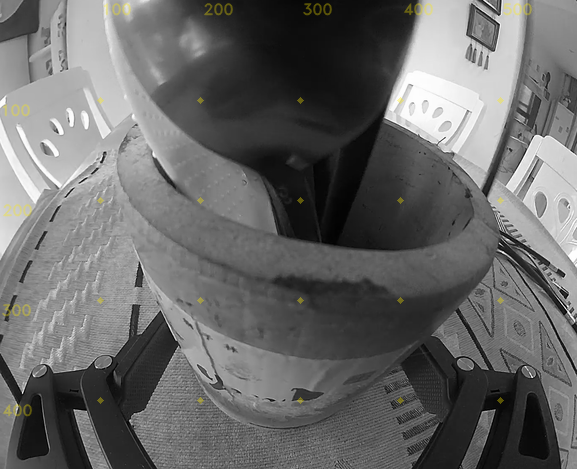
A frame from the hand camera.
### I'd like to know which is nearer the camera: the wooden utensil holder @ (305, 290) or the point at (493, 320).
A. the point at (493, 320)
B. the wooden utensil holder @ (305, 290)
B. the wooden utensil holder @ (305, 290)

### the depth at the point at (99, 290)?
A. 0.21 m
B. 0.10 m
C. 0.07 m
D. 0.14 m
D. 0.14 m

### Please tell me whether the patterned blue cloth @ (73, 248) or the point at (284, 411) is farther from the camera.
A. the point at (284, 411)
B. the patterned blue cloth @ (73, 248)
B. the patterned blue cloth @ (73, 248)

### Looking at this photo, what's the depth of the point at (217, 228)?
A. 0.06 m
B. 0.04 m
B. 0.04 m

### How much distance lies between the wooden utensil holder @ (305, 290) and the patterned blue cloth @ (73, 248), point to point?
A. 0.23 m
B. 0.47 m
A. 0.23 m

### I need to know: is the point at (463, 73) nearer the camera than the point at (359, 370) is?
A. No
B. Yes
A. No

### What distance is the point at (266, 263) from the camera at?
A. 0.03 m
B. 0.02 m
A. 0.03 m

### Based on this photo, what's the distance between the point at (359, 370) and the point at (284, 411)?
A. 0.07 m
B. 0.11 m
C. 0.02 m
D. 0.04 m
D. 0.04 m

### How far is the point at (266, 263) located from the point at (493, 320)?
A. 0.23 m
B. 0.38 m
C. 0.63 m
A. 0.23 m

